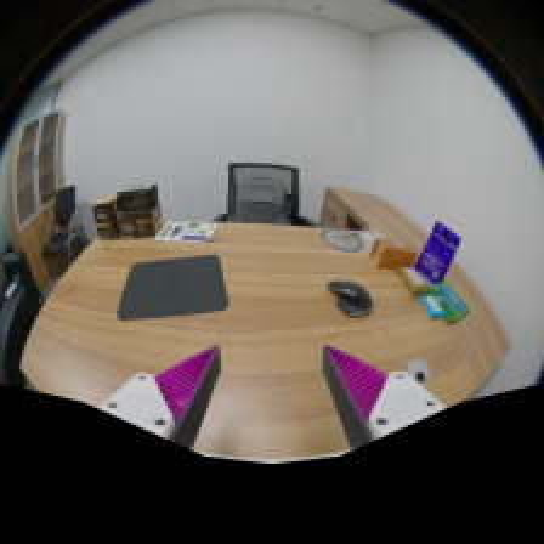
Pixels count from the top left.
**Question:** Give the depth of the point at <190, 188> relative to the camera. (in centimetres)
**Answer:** 166.0 centimetres

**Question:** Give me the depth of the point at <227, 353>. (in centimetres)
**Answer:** 34.3 centimetres

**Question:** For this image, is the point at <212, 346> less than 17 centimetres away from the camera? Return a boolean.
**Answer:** false

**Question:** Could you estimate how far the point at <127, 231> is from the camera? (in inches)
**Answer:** 23.2 inches

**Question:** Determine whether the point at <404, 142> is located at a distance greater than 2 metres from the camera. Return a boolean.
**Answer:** false

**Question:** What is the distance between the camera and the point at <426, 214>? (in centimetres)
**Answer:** 99.5 centimetres

